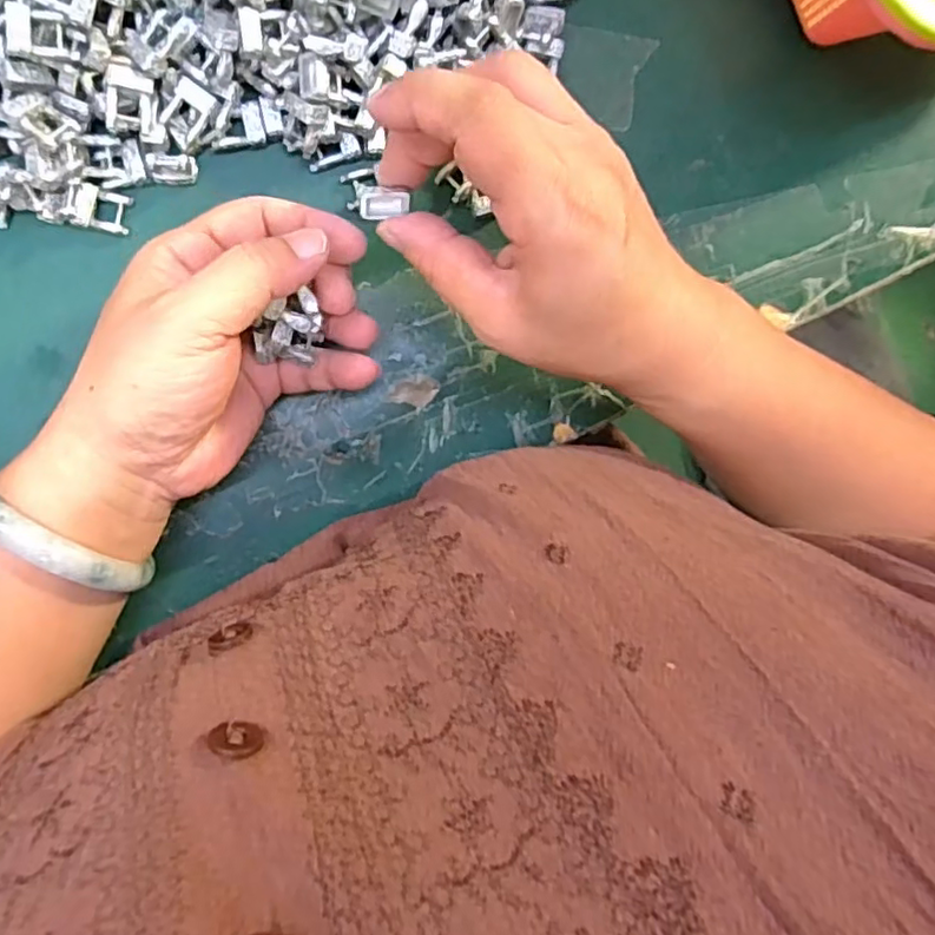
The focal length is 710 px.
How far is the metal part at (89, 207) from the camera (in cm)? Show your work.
Endpoints: (62, 212), (127, 228)
True size ≈ 2.6 cm
Size in pixels = sqrt((127 - 62)^2 + (228 - 212)^2) = 67 px
Distance = focal length * true size / size in pixels = 710 * 2.6 / 67 = 27.6 cm
